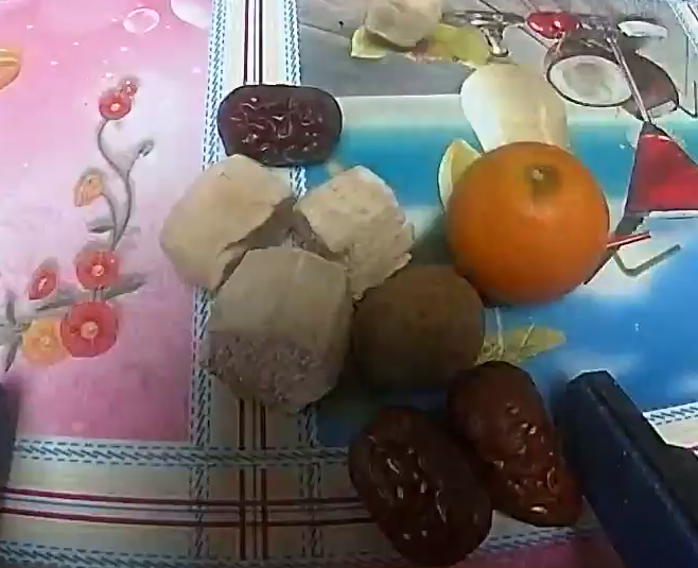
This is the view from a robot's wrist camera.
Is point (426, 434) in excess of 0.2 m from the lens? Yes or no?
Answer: no
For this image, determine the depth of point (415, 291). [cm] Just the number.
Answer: 11.2
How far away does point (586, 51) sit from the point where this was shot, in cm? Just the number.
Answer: 16.9
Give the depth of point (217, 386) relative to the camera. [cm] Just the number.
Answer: 11.9
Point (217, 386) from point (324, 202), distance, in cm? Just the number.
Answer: 3.9
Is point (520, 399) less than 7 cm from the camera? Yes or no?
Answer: no
